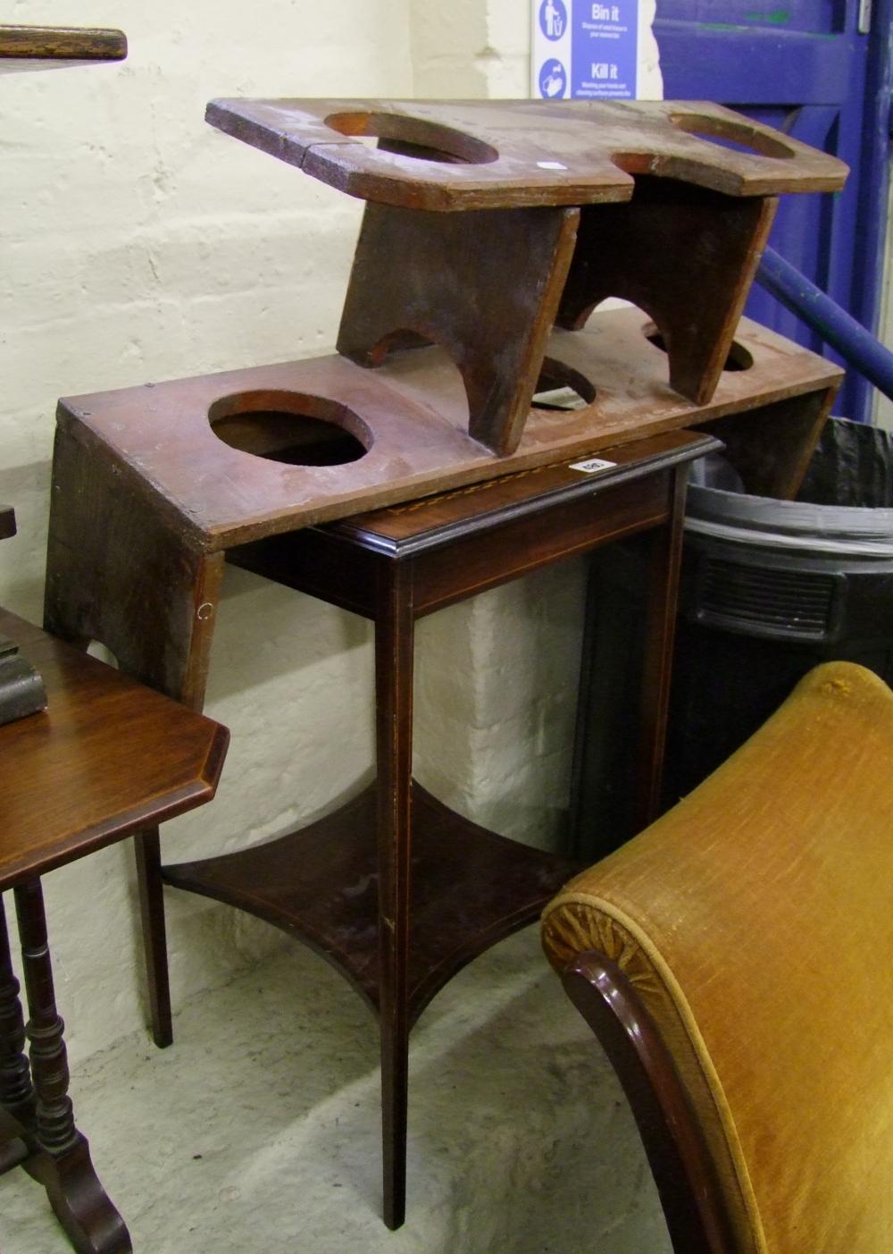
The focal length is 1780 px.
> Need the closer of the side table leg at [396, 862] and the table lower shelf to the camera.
The side table leg.
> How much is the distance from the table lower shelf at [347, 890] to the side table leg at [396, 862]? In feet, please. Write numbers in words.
One foot.
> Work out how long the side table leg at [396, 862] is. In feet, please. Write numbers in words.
Two feet.
